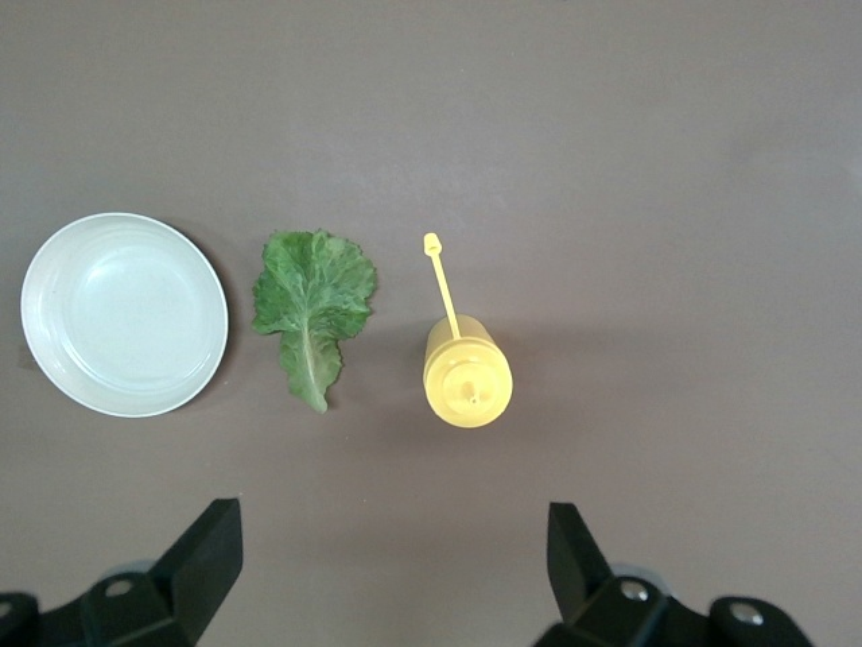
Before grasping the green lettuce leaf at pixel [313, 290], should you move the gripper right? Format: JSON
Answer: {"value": false}
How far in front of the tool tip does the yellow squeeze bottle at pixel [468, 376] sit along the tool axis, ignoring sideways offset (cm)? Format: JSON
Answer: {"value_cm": 19.3}
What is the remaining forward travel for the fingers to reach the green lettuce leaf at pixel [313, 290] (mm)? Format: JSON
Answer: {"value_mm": 347}
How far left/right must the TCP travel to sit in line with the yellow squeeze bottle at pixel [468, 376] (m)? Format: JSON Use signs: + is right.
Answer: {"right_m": 0.036}
